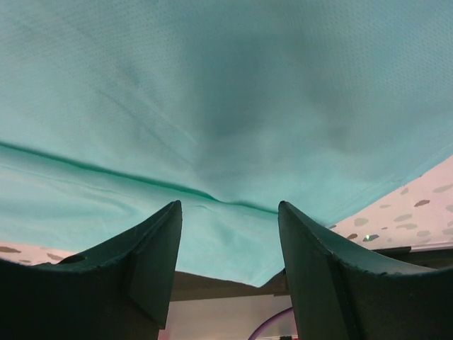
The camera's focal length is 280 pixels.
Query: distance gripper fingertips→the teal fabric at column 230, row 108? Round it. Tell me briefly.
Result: The teal fabric is 5 cm away.
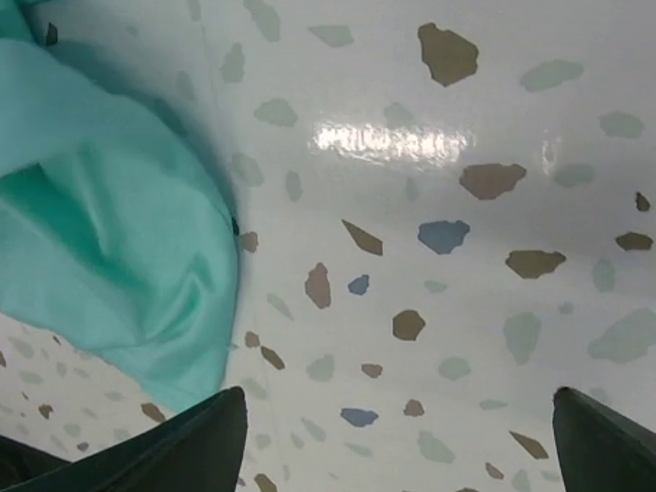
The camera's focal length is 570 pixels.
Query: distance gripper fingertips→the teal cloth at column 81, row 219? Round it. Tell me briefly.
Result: The teal cloth is 17 cm away.
